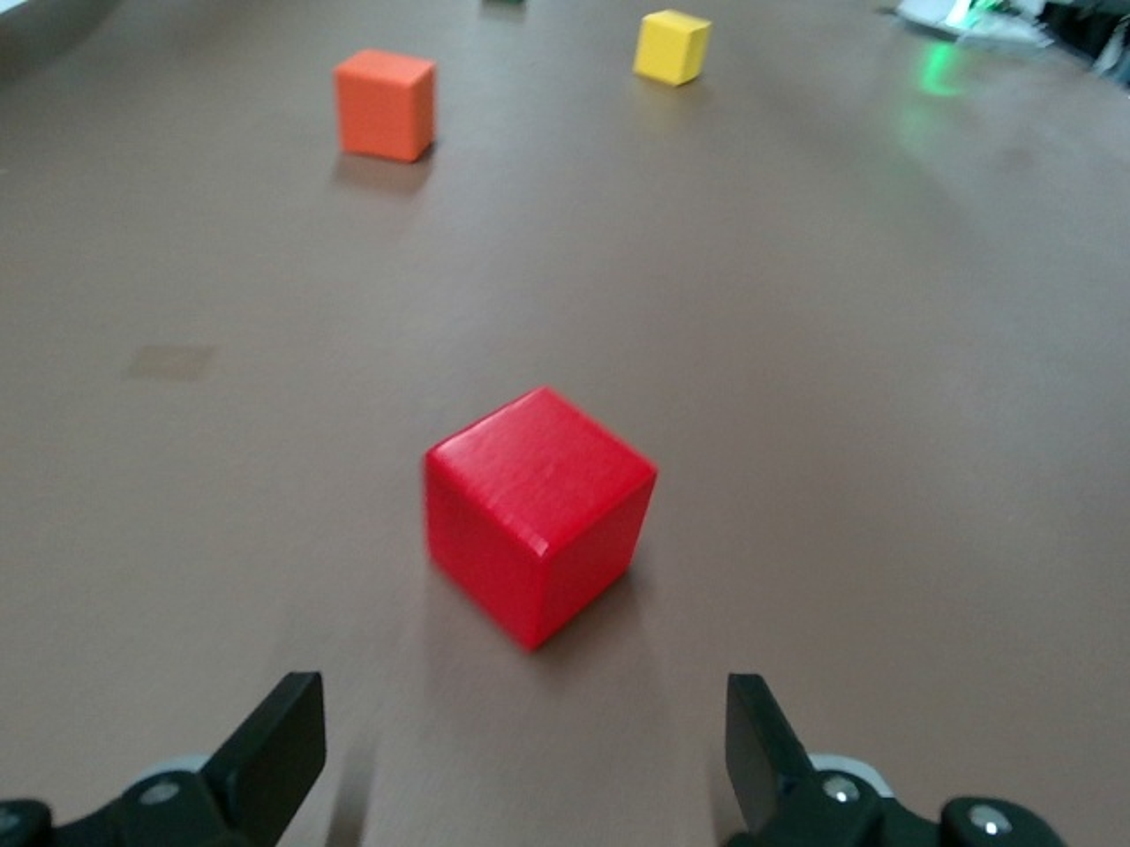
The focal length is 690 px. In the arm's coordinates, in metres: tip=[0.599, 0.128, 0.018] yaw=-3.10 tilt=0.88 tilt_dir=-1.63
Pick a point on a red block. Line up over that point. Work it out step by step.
Red block: at (539, 514)
Where the gripper would land: (521, 733)
Gap right in the picture ≈ 0.001 m
Gap up in the picture ≈ 0.040 m
Picture right, in the arm's axes = (cos(yaw), sin(yaw)) = (cos(-3.10), sin(-3.10)) = (-0.999, -0.042)
Picture up, in the arm's axes = (-sin(yaw), cos(yaw)) = (0.042, -0.999)
Move = gap right × picture right + gap up × picture up = 0.001 × (-0.999, -0.042) + 0.040 × (0.042, -0.999) = (0.001, -0.040) m
New position = tip + move = (0.599, 0.128) + (0.001, -0.040) = (0.600, 0.088) m
Distance to move = √(0.001² + (-0.040)²) = 0.040 m
Lined up before the move (within 0.02 m)? 0.040 ≥ 0.02, so no
